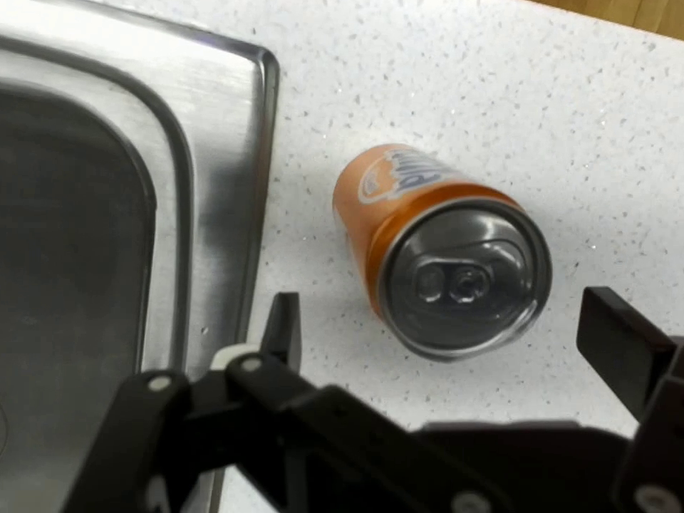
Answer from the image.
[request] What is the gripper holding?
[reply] The gripper isn't holding anything.
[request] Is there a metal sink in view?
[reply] Yes, part of a metal sink is on the left.
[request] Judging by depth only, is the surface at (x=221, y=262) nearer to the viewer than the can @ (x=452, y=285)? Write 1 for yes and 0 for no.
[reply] 0
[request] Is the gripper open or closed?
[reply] The gripper is open.
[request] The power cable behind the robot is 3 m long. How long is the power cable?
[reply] 3 m
